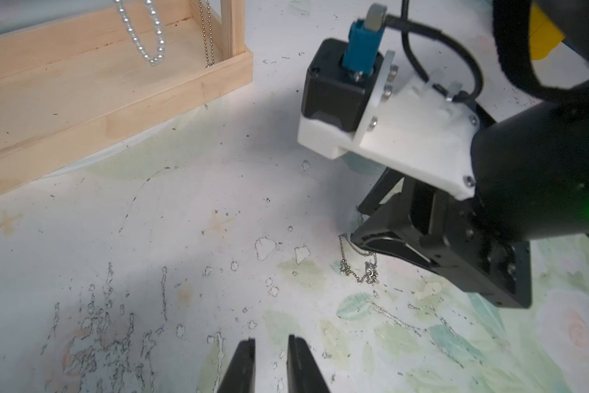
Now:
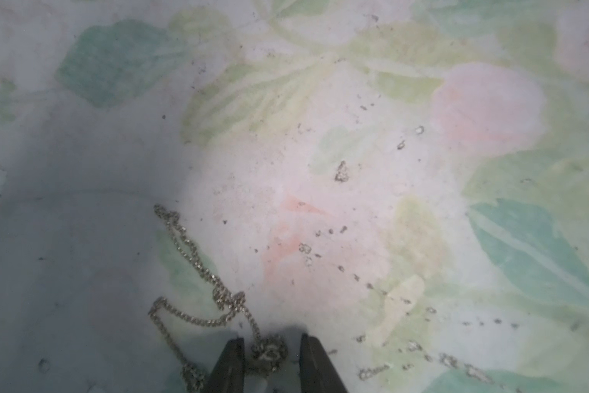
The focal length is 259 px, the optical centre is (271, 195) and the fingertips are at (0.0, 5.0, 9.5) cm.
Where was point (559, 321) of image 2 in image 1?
[488, 332]
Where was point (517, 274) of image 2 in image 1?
[476, 305]
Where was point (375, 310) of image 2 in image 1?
[421, 286]
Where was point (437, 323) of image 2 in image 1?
[443, 305]
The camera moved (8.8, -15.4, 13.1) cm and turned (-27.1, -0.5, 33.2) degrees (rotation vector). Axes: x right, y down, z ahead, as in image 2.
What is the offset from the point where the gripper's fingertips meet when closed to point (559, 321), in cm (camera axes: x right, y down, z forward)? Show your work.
Same point in image 1: (488, 332)
Lens distortion: small
Corrected for the turn = (488, 332) rotated by (27.1, 0.5, -33.2) degrees = (493, 70)
Shift in y = 70 - 321 = -251 px
Pixels from centre = 70 - 195 = -125 px
Depth = (focal length × move down - pixels from centre × move ahead) / shift = (259 × (-15.4) - (-125) × 13.1) / (-251) = (-3988.6 - (-1637.5)) / (-251) = -2351.1 / (-251) = 9.4 cm
Right of the camera ≈ 10.5 cm
Down from the camera ≈ 4.2 cm
Offset = (right, down, depth) - fingertips = (10.5, 4.2, 9.4) - (0.0, 5.0, 9.5) = (10.5, -0.8, -0.1) cm
If I closed now, would that point be between the fingertips? no
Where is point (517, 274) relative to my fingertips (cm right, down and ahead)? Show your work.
Same point in image 1: (476, 305)
Lens distortion: small
Corrected for the turn = (476, 305) rotated by (27.1, 0.5, -33.2) degrees = (477, 51)
Shift in y = 51 - 274 = -223 px
Pixels from centre = 51 - 195 = -144 px
Depth = (focal length × move down - pixels from centre × move ahead) / shift = (259 × (-15.4) - (-144) × 13.1) / (-223) = (-3988.6 - (-1886.4)) / (-223) = -2102.2 / (-223) = 9.4 cm
Right of the camera ≈ 9.0 cm
Down from the camera ≈ 2.7 cm
Offset = (right, down, depth) - fingertips = (9.0, 2.7, 9.4) - (0.0, 5.0, 9.5) = (9.0, -2.3, -0.1) cm
If I closed now, would that point be between the fingertips? no
